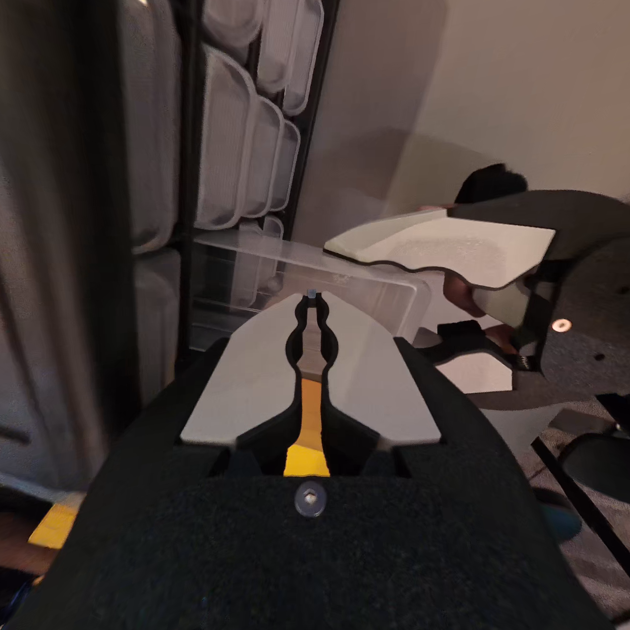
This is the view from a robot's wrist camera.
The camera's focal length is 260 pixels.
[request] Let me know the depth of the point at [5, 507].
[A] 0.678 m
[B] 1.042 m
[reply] [A] 0.678 m
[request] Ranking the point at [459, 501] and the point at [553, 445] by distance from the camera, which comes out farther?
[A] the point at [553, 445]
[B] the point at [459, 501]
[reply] [A] the point at [553, 445]
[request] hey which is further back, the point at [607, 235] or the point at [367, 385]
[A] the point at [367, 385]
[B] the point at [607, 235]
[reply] [B] the point at [607, 235]
